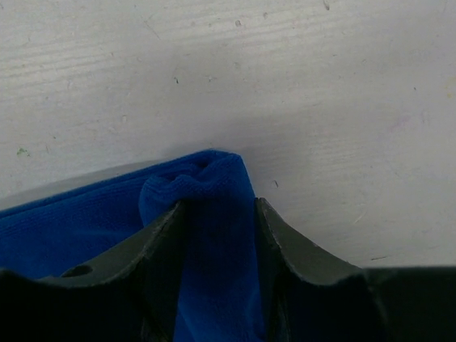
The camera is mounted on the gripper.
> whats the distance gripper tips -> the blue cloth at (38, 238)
approx. 96 millimetres
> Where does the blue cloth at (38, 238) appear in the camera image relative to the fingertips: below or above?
below
